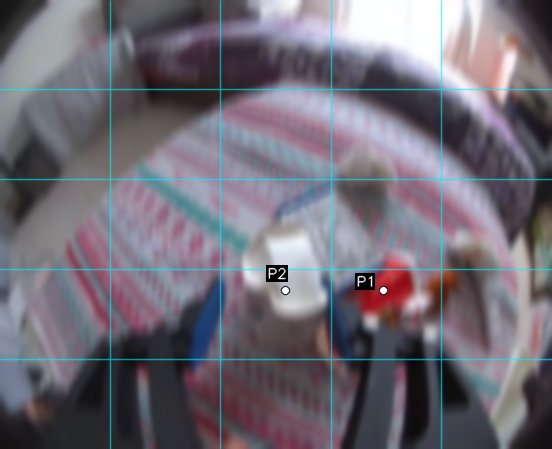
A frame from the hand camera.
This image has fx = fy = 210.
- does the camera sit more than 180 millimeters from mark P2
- No
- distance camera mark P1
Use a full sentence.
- The depth of mark P1 is 131 millimeters.
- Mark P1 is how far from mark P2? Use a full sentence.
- In the real scene, mark P2 and mark P1 are separated by 81 millimeters, point to point.
